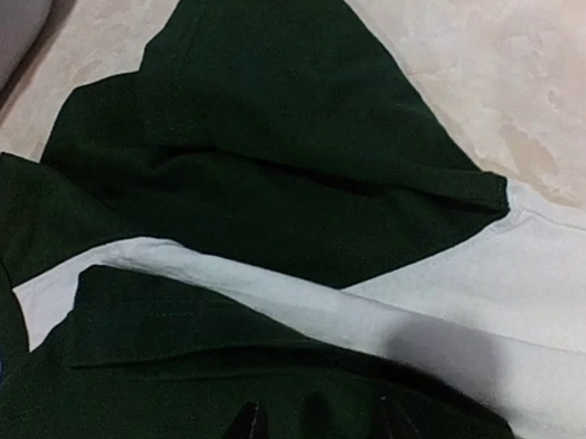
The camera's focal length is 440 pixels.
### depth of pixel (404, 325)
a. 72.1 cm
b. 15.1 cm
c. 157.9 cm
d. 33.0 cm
b

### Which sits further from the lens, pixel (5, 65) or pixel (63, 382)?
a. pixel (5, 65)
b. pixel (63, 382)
a

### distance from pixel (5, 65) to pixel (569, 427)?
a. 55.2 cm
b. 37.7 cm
b

